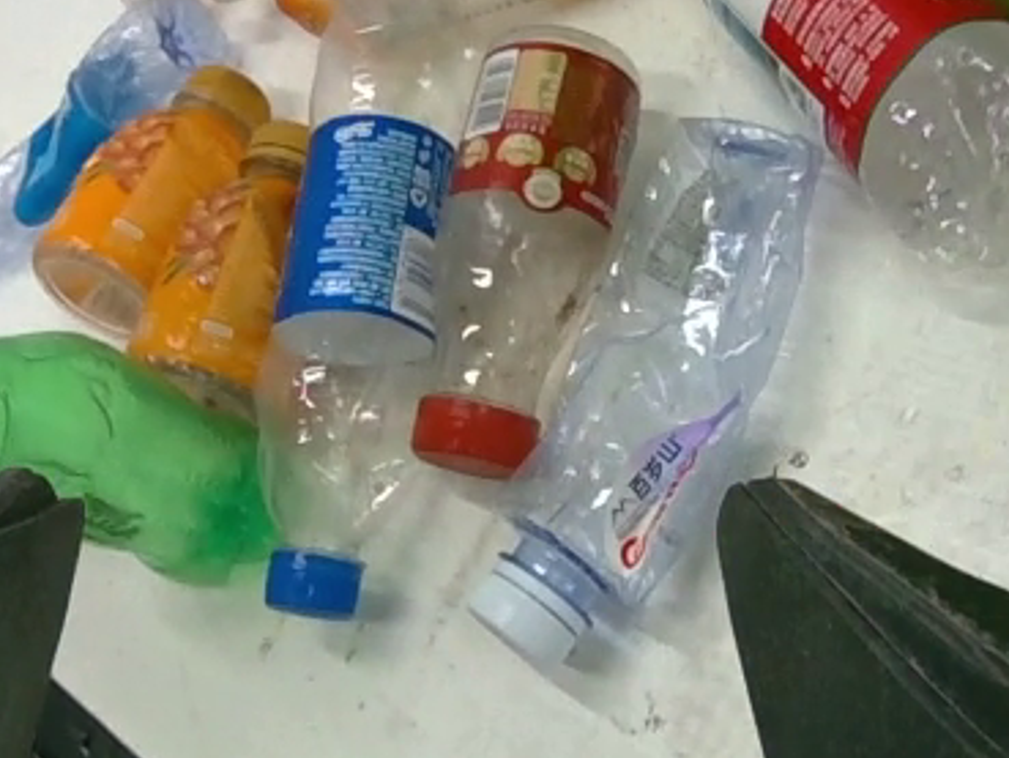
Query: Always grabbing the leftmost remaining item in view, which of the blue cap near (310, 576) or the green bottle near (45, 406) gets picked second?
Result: the blue cap
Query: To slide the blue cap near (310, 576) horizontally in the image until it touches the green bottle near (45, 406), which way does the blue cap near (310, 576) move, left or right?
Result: left
